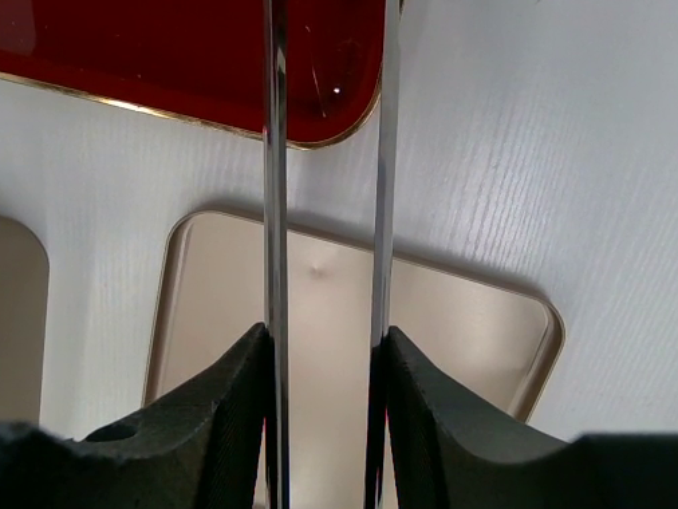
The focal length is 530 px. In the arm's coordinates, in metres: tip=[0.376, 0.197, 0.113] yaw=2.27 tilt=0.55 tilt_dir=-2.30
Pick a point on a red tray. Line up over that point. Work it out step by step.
Red tray: pixel (153, 31)
Where the gripper would land: (347, 244)
Error right in the image ≈ -0.080 m
Error up in the image ≈ 0.088 m
Image right, in the arm's axes = (cos(yaw), sin(yaw)) = (cos(2.27), sin(2.27)) = (-0.644, 0.765)
Image up, in the arm's axes = (-sin(yaw), cos(yaw)) = (-0.765, -0.644)
Move = error right · image right + error up · image up = -0.080 · (-0.644, 0.765) + 0.088 · (-0.765, -0.644) = (-0.016, -0.118) m
New position = tip + move = (0.376, 0.197) + (-0.016, -0.118) = (0.360, 0.079) m
Distance to move = √((-0.016)² + (-0.118)²) = 0.119 m
Lined up before the move (within 0.02 m)? 0.119 ≥ 0.02, so no
